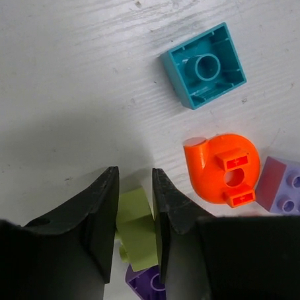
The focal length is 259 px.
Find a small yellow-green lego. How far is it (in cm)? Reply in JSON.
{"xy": [137, 229], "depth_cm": 13.0}
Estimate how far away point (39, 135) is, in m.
0.143
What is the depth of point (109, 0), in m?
0.133
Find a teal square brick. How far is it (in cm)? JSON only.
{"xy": [203, 65], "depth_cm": 13.4}
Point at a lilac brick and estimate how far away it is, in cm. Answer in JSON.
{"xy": [294, 184], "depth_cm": 15.6}
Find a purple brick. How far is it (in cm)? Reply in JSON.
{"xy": [146, 284], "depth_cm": 15.5}
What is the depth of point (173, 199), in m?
0.094
